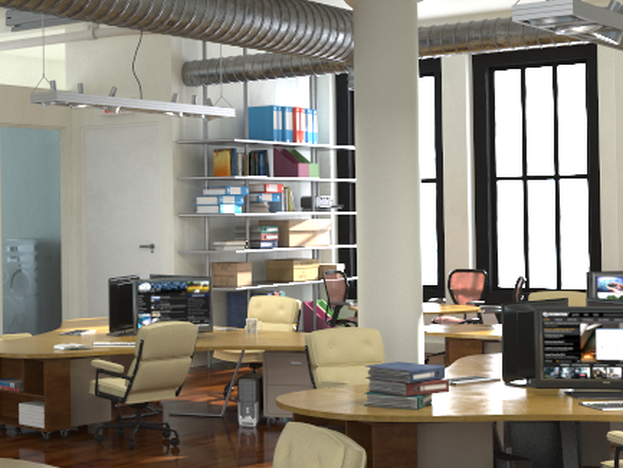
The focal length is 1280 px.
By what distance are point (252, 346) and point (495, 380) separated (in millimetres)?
2618

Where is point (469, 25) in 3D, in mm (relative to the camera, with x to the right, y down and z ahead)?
(1489, -2078, 13661)

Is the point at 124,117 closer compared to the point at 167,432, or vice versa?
the point at 167,432

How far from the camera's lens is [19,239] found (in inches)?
616

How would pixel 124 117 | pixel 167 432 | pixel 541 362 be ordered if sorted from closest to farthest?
pixel 541 362 < pixel 167 432 < pixel 124 117

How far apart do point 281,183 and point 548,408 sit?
10.2 metres

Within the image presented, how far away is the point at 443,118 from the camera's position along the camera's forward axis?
18.2m

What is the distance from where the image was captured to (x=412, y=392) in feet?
26.2

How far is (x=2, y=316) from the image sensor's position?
15.2m

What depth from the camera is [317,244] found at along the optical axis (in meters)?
17.6

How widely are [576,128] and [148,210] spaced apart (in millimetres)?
10349

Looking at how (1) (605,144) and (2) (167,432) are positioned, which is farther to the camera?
(1) (605,144)

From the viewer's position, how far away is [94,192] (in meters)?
16.4

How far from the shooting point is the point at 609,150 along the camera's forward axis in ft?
56.7

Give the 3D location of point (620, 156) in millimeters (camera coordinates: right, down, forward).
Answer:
(3499, -943, 16977)

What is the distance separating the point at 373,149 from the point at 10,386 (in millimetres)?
3648

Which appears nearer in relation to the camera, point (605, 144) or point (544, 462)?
point (544, 462)

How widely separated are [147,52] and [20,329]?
378 cm

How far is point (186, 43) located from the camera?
52.6ft

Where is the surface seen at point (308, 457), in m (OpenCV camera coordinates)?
(-0.02, 0.89, 5.34)

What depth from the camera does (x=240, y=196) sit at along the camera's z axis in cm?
1614

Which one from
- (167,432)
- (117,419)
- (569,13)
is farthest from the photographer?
(117,419)

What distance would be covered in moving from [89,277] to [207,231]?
5.48ft
